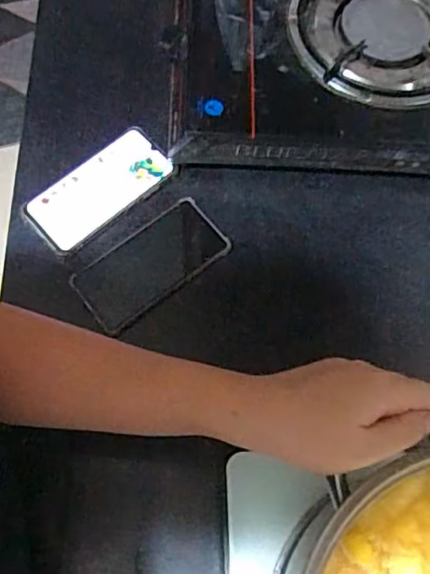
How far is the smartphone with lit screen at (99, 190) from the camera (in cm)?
62.4
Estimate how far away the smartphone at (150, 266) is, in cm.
58.9
